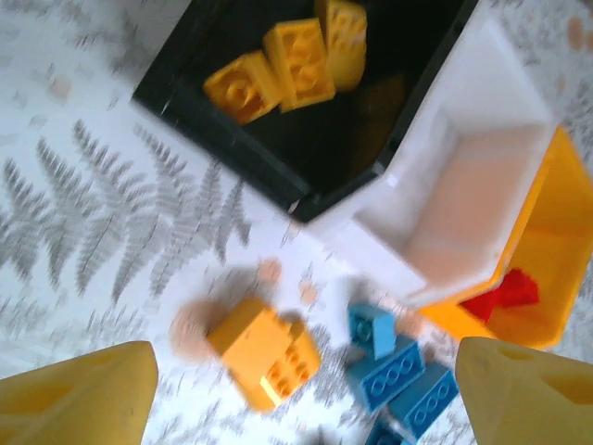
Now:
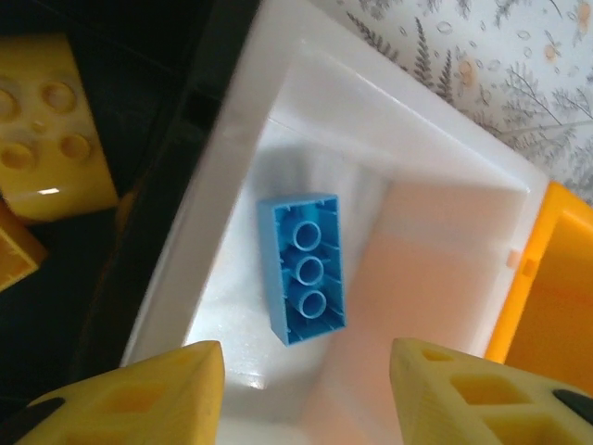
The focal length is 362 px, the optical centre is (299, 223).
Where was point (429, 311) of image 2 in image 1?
[496, 182]
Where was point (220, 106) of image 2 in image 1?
[462, 32]
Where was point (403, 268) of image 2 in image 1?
[476, 169]
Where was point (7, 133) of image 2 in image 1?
[341, 34]
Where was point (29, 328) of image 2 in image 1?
[298, 139]
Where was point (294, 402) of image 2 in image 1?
[397, 250]
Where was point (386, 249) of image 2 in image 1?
[463, 165]
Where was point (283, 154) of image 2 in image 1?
hidden
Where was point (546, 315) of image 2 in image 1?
[540, 239]
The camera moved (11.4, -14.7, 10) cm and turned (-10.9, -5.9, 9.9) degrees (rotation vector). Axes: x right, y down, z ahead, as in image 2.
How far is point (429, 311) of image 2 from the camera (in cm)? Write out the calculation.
Match in image 1: (496, 182)
Lens distortion: small
Corrected for the turn = (496, 182) rotated by (10.9, 5.9, -9.9) degrees = (542, 63)
Shift in y = 63 − 311 = -248 px
Pixels from centre = 63 − 223 = -160 px
Depth = (focal length × move down − pixels from centre × move ahead) ÷ shift = (362 × (-14.7) − (-160) × 10) ÷ (-248) = (-5321.4 − (-1600)) ÷ (-248) = -3721.4 ÷ (-248) = 15.0 cm
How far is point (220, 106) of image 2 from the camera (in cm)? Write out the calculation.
Match in image 1: (462, 32)
Lens distortion: small
Corrected for the turn = (462, 32) rotated by (10.9, 5.9, -9.9) degrees = (487, -117)
Shift in x = 487 − 220 = 267 px
Pixels from centre = 487 − 299 = 188 px
Depth = (focal length × move right − pixels from centre × move ahead) ÷ shift = (362 × 11.4 − 188 × 10) ÷ 267 = (4126.8 − 1880) ÷ 267 = 2246.8 ÷ 267 = 8.4 cm
